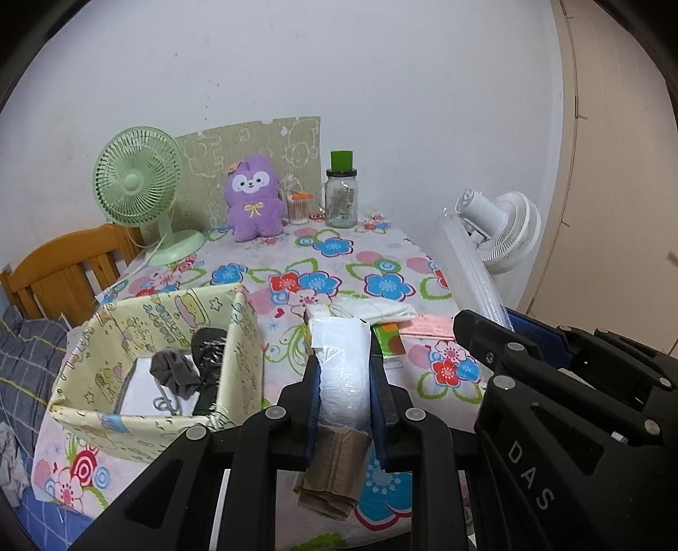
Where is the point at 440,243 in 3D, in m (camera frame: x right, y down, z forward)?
(0.058, -0.031, 0.144)

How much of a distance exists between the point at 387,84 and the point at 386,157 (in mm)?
227

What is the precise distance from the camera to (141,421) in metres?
0.117

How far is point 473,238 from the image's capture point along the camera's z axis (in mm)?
722

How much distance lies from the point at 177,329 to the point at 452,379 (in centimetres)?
31.3

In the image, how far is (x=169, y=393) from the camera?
0.232m

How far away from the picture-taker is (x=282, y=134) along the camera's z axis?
1.881 feet

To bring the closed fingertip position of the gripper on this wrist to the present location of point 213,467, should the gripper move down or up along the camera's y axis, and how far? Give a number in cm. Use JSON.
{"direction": "down", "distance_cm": 1.7}

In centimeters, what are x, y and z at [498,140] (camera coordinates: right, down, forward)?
(56.5, -56.4, 69.1)

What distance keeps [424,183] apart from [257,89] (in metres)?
0.572

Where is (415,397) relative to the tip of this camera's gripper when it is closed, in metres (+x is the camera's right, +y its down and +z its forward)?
(0.076, 0.070, 0.117)

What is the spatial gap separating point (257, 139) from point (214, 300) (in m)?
0.529

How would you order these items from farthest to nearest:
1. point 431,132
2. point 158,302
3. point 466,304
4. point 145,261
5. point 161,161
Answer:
point 431,132 → point 145,261 → point 161,161 → point 158,302 → point 466,304

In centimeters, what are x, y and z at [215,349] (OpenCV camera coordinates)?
(-12.4, 5.2, 23.2)

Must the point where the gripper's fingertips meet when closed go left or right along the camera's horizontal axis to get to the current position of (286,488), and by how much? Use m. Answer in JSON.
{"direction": "left", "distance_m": 0.046}

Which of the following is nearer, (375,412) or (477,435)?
(477,435)

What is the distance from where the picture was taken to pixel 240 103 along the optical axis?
19.36 inches

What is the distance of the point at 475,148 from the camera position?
0.701 m

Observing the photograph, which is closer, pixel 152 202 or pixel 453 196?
pixel 152 202

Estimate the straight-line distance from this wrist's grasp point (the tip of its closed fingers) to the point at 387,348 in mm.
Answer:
153

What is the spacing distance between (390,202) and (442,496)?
2.630 feet

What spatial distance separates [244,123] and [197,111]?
140mm

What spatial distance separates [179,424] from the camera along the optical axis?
122 mm

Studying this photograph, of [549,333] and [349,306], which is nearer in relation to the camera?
[549,333]

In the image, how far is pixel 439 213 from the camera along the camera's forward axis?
81.9 centimetres

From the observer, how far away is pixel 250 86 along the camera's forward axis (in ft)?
1.544

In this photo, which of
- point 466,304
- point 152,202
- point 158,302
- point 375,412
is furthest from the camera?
point 152,202
